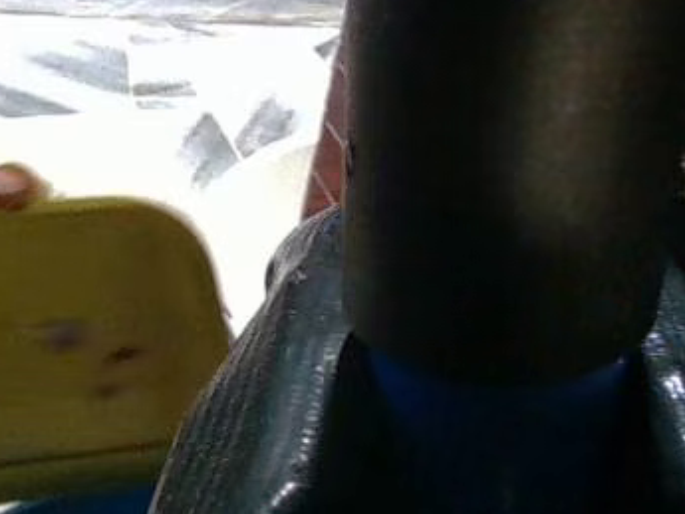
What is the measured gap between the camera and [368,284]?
0.200 feet

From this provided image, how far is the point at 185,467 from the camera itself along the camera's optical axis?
63mm

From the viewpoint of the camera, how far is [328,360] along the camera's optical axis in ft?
0.208

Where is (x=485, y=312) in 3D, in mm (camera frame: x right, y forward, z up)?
(10, 56, -4)

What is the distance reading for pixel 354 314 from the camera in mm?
64

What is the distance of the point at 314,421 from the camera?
0.060 m

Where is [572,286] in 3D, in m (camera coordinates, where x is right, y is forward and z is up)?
(0.016, 0.055, -0.002)

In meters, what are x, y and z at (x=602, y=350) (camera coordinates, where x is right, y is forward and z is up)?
(0.019, 0.059, -0.007)

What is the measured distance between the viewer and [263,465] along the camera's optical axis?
0.058 meters

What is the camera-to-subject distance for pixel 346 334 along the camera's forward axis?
0.213 ft

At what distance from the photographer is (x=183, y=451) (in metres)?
0.065

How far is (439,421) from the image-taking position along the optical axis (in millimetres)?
61

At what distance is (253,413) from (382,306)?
0.012 m
